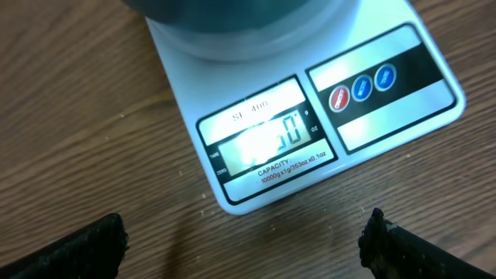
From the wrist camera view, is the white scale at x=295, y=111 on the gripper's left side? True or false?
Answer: False
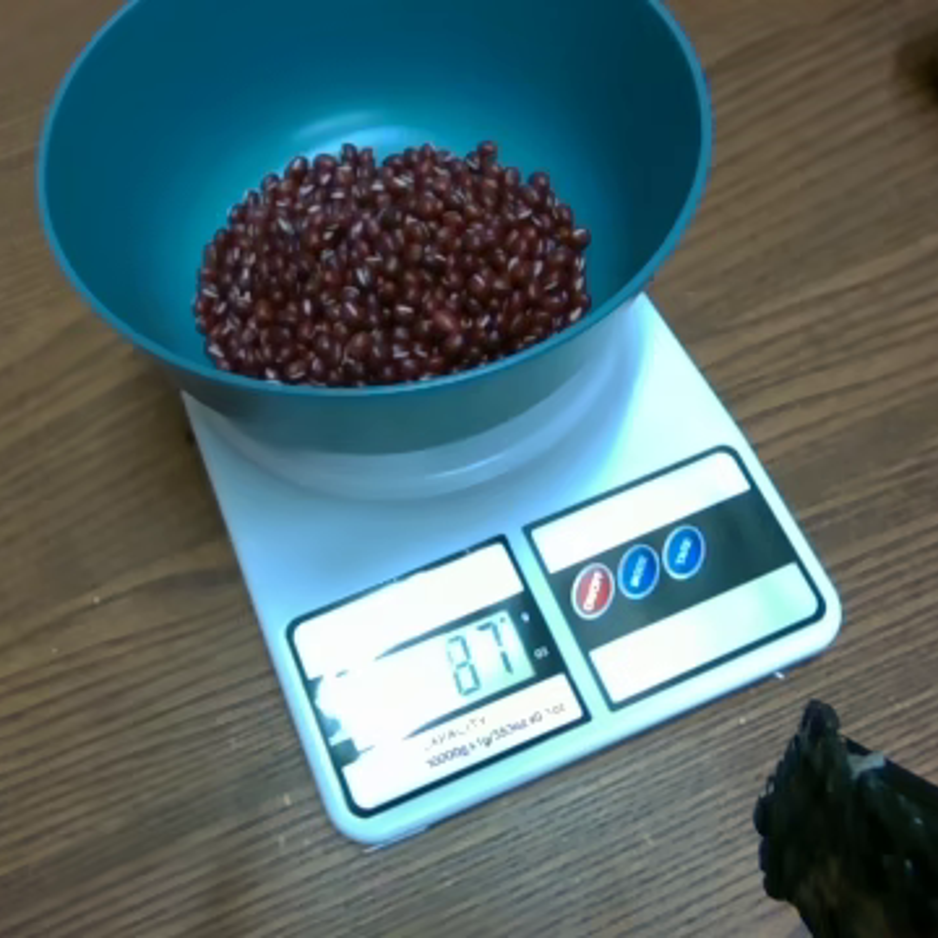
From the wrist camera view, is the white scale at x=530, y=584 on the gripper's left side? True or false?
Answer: False
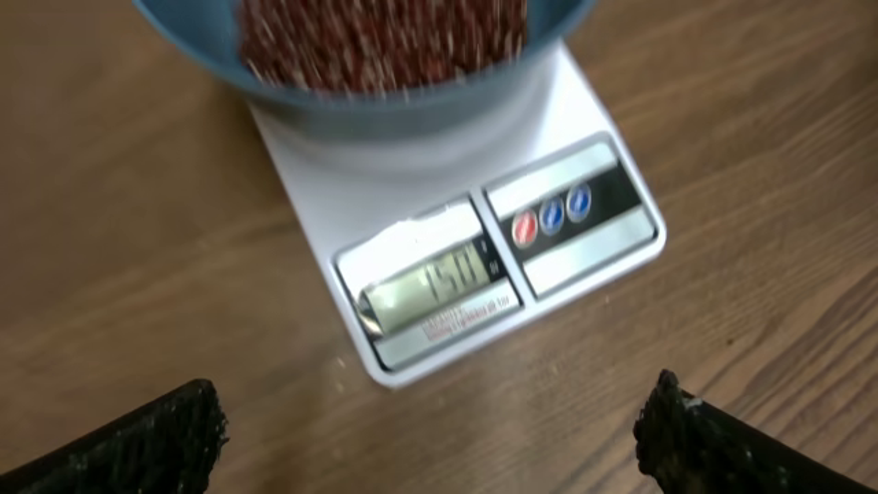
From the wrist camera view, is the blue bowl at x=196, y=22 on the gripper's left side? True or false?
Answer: True
